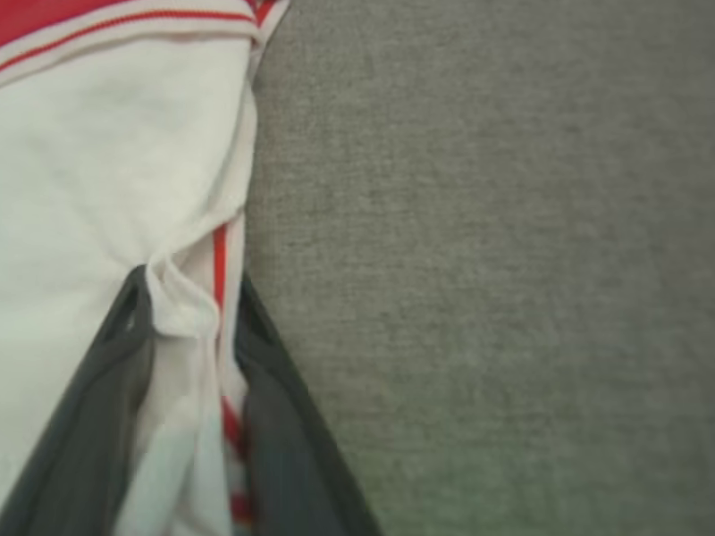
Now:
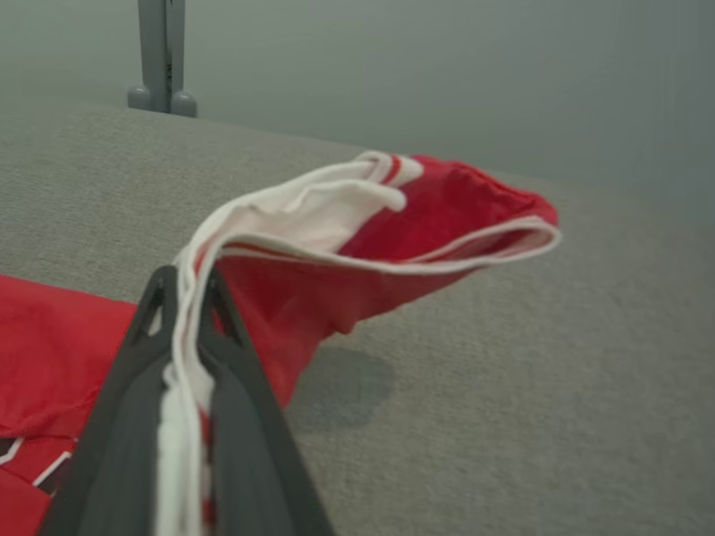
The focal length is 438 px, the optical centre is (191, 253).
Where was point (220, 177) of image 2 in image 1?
out of view
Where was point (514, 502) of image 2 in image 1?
[671, 156]
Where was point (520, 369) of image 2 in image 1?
out of view
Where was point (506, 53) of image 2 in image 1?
out of view
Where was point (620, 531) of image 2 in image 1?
out of view
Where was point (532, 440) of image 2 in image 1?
[674, 66]
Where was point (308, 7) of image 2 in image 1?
out of view
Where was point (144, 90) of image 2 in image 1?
out of view
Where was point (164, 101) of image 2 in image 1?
out of view
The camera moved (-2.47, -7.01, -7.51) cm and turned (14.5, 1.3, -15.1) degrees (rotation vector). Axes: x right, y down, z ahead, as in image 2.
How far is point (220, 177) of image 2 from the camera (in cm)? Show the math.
Same point in image 1: out of view, so can't triangulate
Depth by eye ≈ 31.2 cm
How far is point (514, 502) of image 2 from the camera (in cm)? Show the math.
Same point in image 1: (671, 156)
Lens distortion: too large to triangulate
Depth by eye ≈ 17.0 cm
